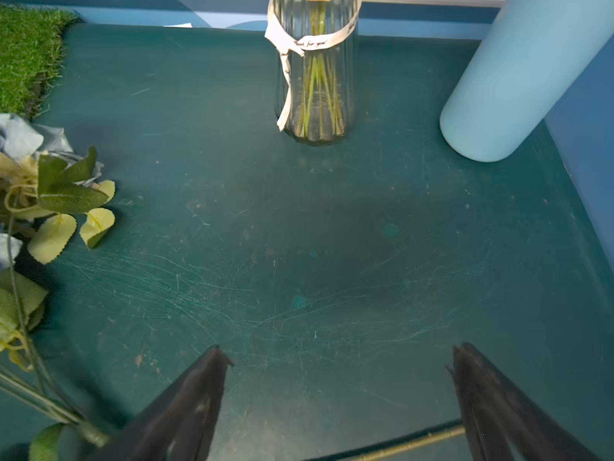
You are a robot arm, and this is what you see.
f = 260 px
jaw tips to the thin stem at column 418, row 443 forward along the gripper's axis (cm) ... 5.1
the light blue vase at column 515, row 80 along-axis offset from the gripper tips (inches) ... 8.3
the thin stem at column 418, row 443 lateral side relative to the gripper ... right
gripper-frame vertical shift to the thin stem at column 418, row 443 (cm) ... 16.0 down
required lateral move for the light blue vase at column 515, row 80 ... right
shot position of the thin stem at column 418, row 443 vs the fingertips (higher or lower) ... lower
